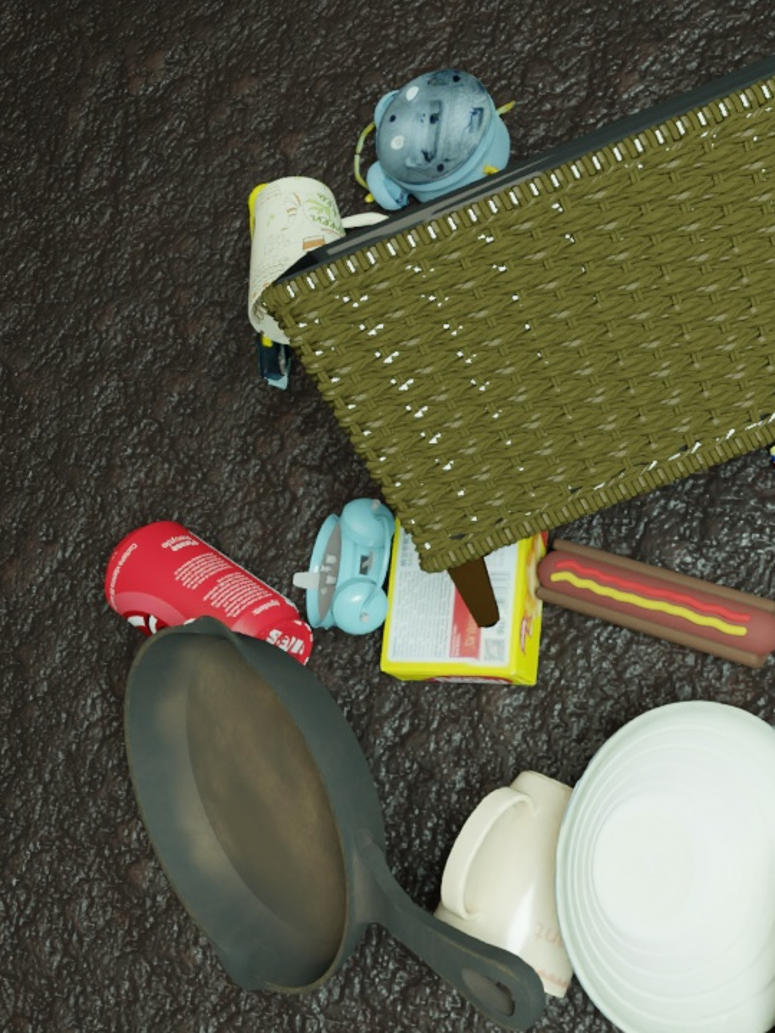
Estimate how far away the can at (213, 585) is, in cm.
88.7
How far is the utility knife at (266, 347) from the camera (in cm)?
97.7
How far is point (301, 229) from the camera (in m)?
0.90
